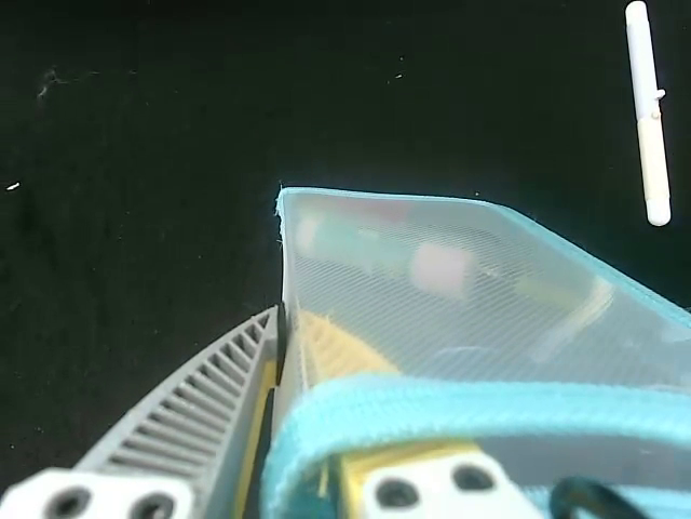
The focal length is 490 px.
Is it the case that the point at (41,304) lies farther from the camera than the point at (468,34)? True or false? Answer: False.
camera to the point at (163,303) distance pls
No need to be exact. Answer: 0.27 m.
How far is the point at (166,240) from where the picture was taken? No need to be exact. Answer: 0.28 m.
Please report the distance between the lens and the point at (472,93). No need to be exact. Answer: 0.30 m.
